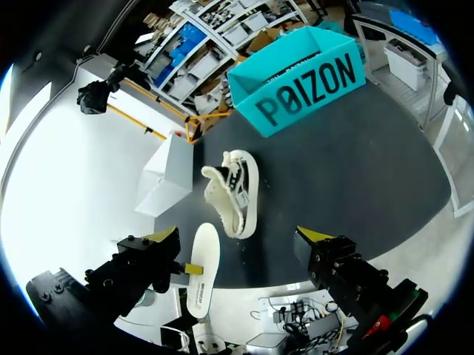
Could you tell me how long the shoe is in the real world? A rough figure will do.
about 24 cm
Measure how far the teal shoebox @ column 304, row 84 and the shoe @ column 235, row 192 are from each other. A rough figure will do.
about 32 cm
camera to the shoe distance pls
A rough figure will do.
about 37 cm
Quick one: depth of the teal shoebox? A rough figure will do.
about 32 cm
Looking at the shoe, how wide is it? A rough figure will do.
about 14 cm
